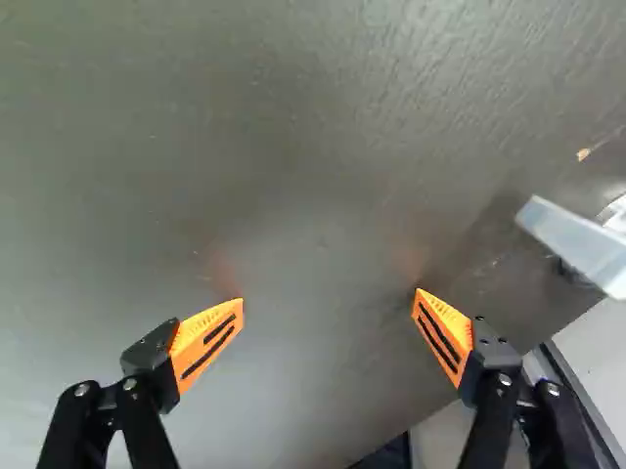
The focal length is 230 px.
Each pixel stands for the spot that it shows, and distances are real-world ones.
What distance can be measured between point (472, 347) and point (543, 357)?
24.84 inches

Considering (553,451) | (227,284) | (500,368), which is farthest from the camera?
(227,284)

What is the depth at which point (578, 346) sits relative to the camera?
0.47 meters

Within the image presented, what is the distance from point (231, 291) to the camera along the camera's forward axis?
0.19 meters

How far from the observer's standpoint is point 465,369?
0.389 feet

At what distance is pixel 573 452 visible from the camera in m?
0.07

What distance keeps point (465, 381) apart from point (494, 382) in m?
0.02

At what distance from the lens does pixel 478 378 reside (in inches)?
4.36

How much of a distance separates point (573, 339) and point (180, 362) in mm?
735

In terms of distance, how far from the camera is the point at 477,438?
8.2 cm

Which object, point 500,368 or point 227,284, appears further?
point 227,284

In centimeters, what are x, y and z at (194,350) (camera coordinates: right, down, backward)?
(-7.0, 5.8, -12.7)

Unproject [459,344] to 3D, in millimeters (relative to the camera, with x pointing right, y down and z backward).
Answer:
(73, 53, -123)

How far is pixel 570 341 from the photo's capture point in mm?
491

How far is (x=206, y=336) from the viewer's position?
13.9cm

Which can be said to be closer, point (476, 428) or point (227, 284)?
point (476, 428)

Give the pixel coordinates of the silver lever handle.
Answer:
(572, 245)

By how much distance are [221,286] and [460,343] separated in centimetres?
16.4

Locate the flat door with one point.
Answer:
(313, 176)
